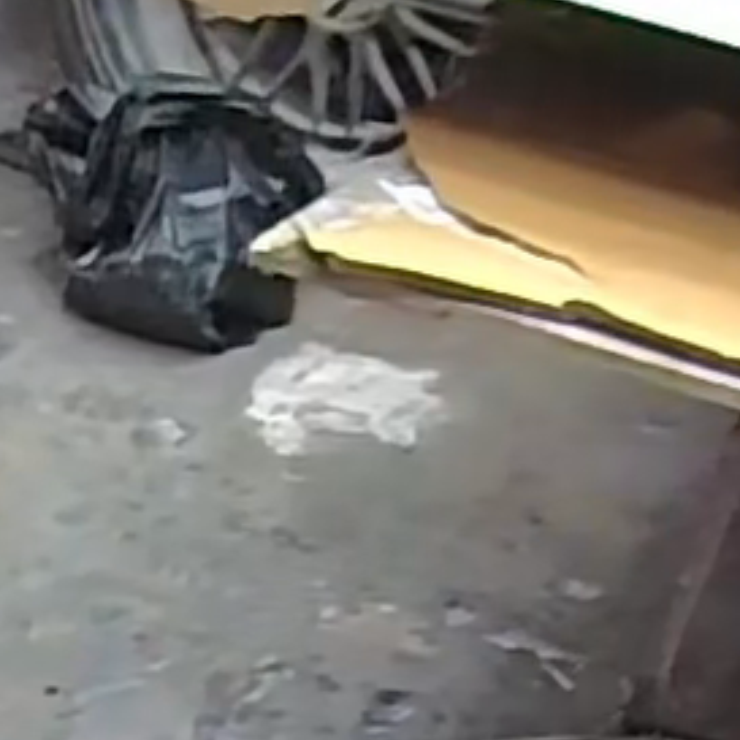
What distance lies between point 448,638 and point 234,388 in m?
0.46

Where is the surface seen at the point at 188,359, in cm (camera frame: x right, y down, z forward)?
(-19.7, -1.1, 179.6)

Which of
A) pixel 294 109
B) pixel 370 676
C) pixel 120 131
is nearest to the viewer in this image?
pixel 370 676

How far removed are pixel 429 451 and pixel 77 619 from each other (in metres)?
0.43

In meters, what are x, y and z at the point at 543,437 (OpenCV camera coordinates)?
(0.178, 0.070, 1.673)

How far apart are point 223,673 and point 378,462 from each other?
0.36m

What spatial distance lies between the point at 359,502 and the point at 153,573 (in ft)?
0.73

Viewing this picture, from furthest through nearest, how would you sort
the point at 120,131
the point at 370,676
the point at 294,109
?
the point at 294,109, the point at 120,131, the point at 370,676

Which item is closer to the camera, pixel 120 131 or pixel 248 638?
pixel 248 638

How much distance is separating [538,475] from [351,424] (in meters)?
0.21

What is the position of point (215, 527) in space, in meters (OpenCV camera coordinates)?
(-0.144, 0.147, 1.519)

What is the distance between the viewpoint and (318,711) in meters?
1.30

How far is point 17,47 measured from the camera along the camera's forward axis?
2600 millimetres

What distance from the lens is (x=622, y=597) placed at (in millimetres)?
1454

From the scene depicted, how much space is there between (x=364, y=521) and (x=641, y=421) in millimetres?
354

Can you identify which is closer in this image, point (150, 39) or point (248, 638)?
point (248, 638)

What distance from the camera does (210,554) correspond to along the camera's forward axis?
1474mm

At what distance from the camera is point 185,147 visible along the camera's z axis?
5.920ft

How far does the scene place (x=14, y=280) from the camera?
1960 millimetres

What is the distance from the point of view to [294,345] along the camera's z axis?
1816mm

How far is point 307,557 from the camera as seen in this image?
4.830 feet

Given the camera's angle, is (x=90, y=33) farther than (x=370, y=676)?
Yes

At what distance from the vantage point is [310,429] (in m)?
1.68
